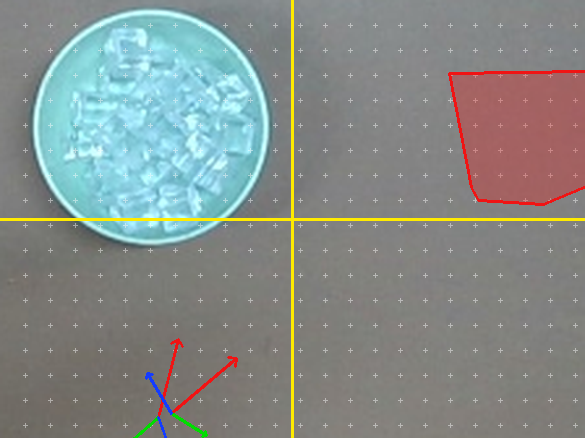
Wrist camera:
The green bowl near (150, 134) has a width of 13.7 cm.
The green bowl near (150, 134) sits 59.4 cm from the camera.
